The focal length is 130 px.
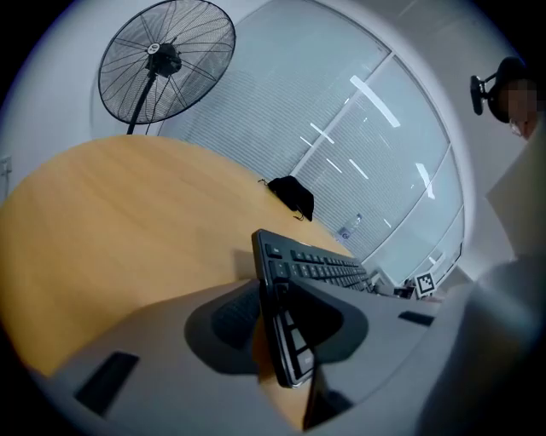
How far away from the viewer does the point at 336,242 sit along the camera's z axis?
667 millimetres

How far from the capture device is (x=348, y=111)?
0.630m

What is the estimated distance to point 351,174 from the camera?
81.0 cm

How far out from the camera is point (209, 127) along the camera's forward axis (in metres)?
0.707

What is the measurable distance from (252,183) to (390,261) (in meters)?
1.605

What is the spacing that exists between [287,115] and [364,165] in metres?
0.629

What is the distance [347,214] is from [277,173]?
0.614m

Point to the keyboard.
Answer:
(316, 269)

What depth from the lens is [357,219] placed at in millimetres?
633

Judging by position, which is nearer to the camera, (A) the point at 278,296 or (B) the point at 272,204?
(A) the point at 278,296

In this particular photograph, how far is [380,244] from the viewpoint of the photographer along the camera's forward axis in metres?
1.000

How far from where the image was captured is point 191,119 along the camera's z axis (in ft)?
2.221

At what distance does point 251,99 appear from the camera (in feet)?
2.099

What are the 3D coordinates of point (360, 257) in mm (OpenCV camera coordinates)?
(816, 381, 1055)

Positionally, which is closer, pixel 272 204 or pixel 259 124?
pixel 272 204

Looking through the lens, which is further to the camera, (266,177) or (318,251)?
(266,177)

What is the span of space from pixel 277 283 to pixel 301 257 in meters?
0.041

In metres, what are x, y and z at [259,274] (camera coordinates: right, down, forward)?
(-0.012, 0.049, 0.105)
